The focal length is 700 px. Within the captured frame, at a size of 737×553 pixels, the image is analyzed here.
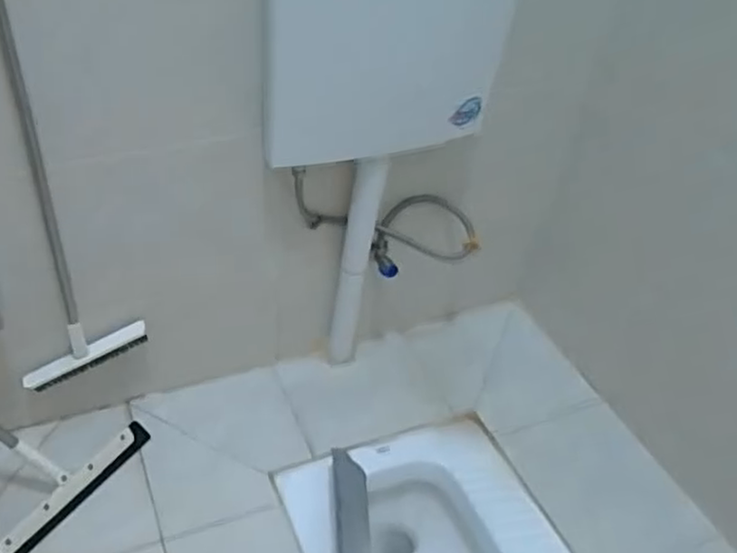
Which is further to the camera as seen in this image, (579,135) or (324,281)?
(324,281)

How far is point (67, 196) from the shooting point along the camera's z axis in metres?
0.968

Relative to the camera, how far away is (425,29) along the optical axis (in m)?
0.924

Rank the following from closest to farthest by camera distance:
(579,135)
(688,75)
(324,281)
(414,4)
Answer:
(414,4) → (688,75) → (579,135) → (324,281)

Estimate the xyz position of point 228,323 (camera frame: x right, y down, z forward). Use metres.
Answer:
(-0.259, 0.087, 1.270)

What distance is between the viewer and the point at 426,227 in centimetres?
128.2

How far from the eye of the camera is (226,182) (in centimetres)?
103.9

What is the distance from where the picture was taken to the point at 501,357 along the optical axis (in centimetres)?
140.1

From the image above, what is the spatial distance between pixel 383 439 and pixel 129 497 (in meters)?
0.468

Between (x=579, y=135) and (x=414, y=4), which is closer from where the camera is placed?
(x=414, y=4)

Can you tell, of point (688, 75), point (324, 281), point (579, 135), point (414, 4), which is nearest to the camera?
point (414, 4)

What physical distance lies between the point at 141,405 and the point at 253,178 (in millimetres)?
524

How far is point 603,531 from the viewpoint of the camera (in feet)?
4.079

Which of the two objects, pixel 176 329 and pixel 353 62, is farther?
pixel 176 329

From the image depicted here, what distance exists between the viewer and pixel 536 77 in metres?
1.108

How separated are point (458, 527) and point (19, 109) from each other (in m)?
0.974

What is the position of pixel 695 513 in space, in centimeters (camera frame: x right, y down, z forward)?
(53.5, 39.3, 126.3)

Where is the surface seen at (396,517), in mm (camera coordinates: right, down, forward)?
(45, 436, 1299)

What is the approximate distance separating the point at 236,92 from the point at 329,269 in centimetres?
42.2

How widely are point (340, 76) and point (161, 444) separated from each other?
0.737m

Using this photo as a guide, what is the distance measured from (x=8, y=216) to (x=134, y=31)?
327mm

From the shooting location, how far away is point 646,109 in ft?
3.612

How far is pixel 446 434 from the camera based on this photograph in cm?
132.9
